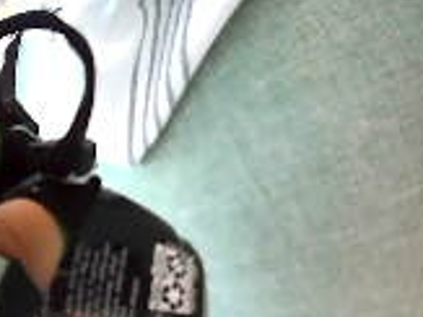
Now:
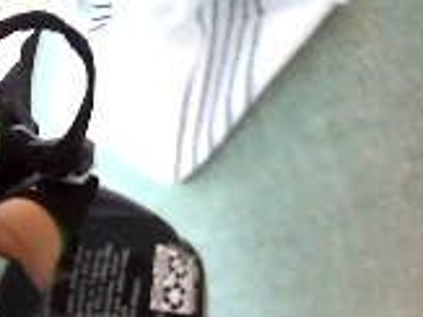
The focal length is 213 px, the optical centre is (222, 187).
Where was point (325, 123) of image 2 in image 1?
[267, 86]
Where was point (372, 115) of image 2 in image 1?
[318, 72]
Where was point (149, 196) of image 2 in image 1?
[115, 181]
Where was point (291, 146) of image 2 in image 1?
[235, 115]
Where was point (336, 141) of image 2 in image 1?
[280, 104]
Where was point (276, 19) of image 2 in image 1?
out of view
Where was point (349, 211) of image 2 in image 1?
[303, 180]
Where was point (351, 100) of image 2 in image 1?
[293, 59]
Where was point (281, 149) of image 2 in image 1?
[225, 119]
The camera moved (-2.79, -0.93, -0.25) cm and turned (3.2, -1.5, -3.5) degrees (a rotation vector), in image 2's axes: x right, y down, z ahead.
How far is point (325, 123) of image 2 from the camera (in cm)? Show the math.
Same point in image 1: (267, 86)
Lens distortion: too large to triangulate
Estimated depth ≈ 10.5 cm
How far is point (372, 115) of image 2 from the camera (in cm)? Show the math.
Same point in image 1: (318, 72)
Lens distortion: too large to triangulate
Estimated depth ≈ 9.0 cm
